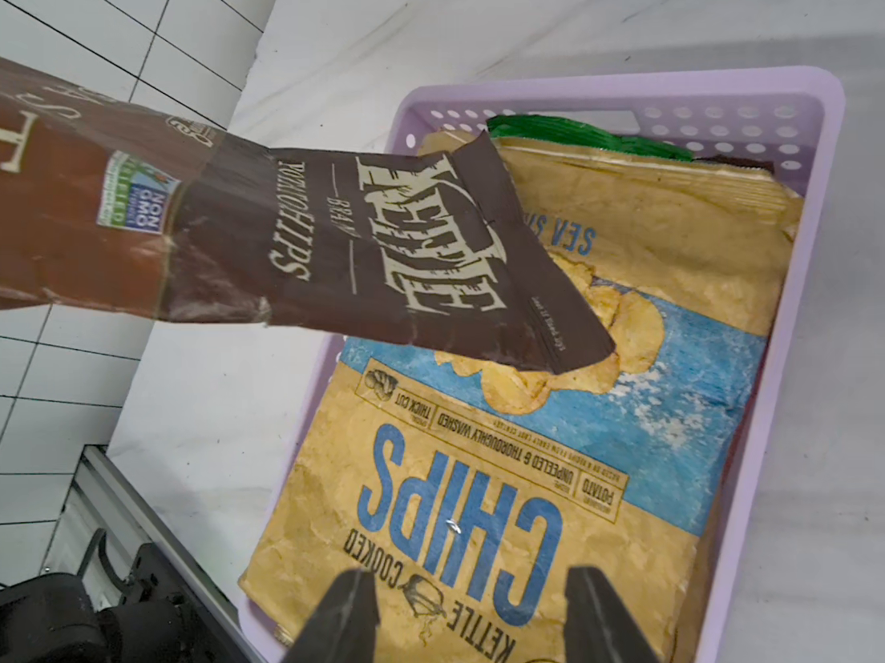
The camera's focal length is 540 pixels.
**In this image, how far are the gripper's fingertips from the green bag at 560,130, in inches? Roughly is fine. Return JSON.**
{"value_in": 10}

